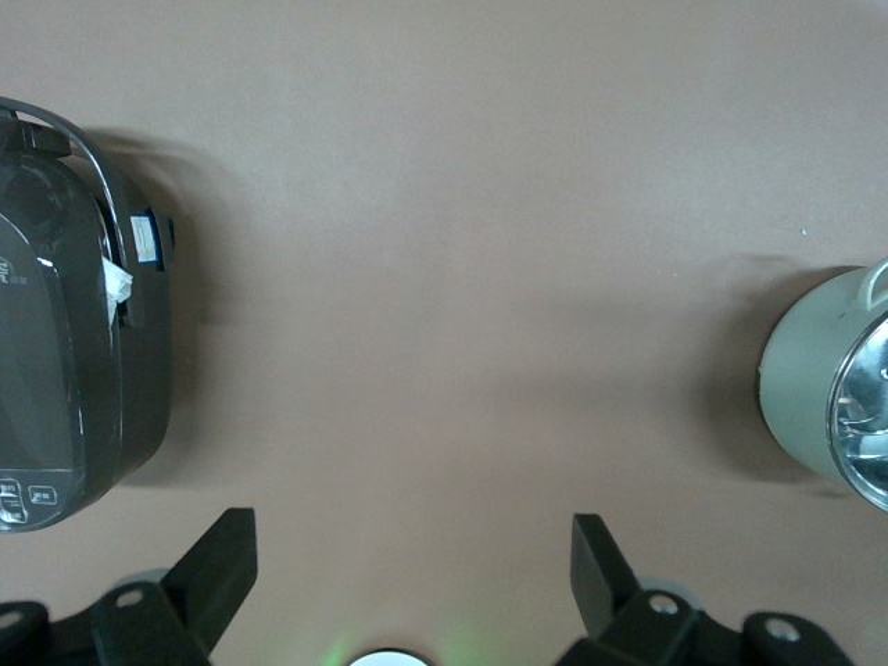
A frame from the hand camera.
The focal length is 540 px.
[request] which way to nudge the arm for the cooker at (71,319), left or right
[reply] Left
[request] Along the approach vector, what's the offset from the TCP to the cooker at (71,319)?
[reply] 0.28 m
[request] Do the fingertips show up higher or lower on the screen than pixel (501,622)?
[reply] Higher
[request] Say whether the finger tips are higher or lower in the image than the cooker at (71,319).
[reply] Lower
